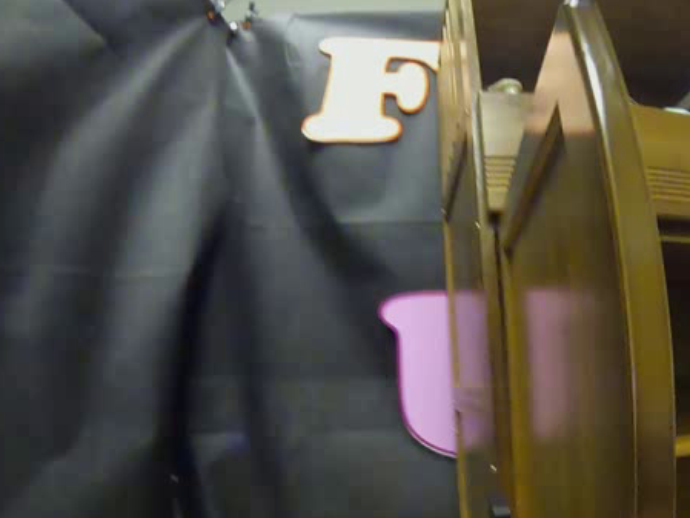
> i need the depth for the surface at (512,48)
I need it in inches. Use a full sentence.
The depth of the surface at (512,48) is 32.0 in.
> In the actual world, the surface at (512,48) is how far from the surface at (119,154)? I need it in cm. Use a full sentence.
The surface at (512,48) and the surface at (119,154) sit about 67.8 cm from each other.
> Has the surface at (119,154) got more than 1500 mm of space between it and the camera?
no
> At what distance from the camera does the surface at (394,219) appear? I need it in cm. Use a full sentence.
Along the camera's viewing axis, the surface at (394,219) is 82.3 cm out.
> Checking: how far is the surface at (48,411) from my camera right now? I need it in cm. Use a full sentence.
From the viewpoint of this photo, the surface at (48,411) is 40.5 cm away.
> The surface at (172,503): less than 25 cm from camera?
no
